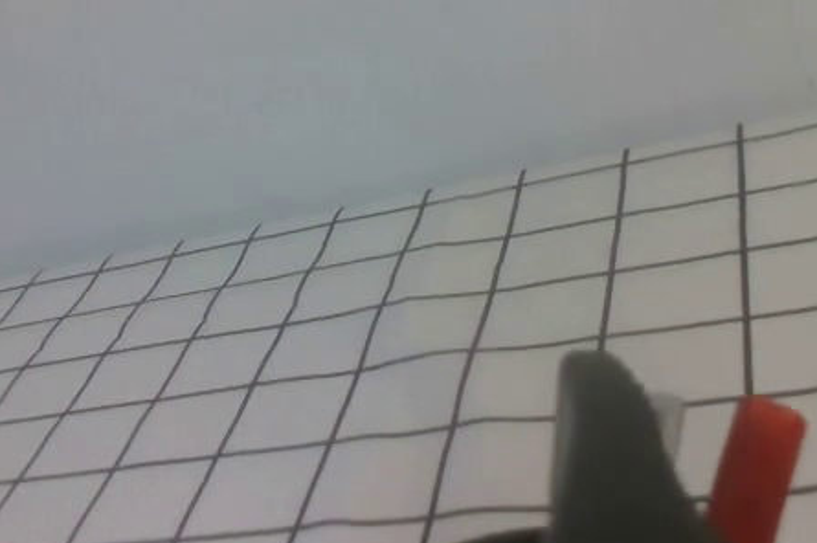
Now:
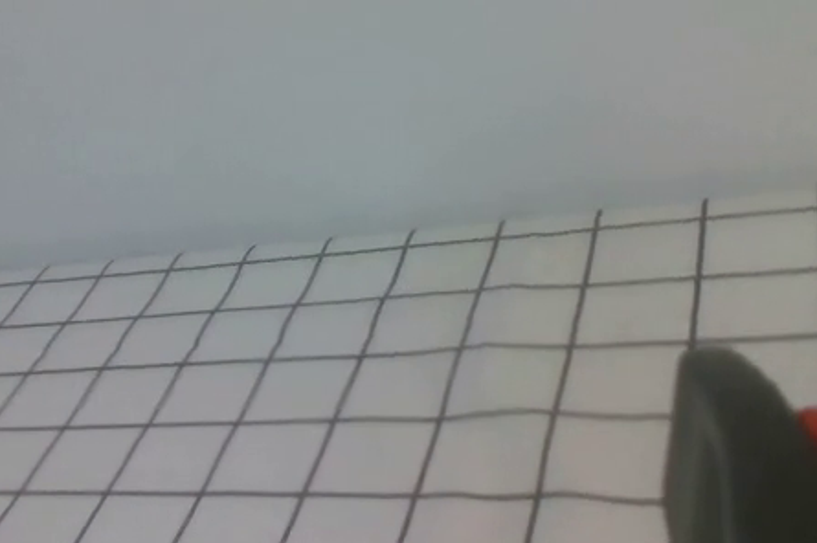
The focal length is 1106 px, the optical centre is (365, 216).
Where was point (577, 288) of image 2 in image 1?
[500, 240]
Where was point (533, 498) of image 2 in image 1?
[448, 428]
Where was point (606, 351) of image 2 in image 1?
[527, 290]
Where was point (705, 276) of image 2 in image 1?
[626, 213]
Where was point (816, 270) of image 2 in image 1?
[734, 196]
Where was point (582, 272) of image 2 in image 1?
[506, 225]
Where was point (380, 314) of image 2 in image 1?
[305, 285]
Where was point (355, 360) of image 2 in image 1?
[277, 328]
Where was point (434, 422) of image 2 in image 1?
[352, 373]
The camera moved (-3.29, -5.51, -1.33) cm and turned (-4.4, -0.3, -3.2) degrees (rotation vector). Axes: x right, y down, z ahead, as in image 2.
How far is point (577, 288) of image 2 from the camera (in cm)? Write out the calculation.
In image 1: (500, 240)
Lens distortion: small
Without the rotation = (500, 240) rotated by (4.4, 0.3, 3.2) degrees = (507, 163)
Disparity in y = 163 - 288 = -125 px
Pixels from centre = 163 - 216 = -53 px
Depth = (focal length × move down - pixels from centre × move ahead) / disparity = (1106 × (-5.51) - (-53) × (-1.33)) / (-125) = (-6094.06 - 70.49) / (-125) = -6164.55 / (-125) = 49.3 cm
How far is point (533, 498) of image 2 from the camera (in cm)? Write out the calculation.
In image 1: (448, 428)
Lens distortion: small
Without the rotation = (448, 428) rotated by (4.4, 0.3, 3.2) degrees = (443, 346)
Disparity in y = 346 - 498 = -152 px
Pixels from centre = 346 - 216 = 130 px
Depth = (focal length × move down - pixels from centre × move ahead) / disparity = (1106 × (-5.51) - 130 × (-1.33)) / (-152) = (-6094.06 - (-172.9)) / (-152) = -5921.16 / (-152) = 39.0 cm
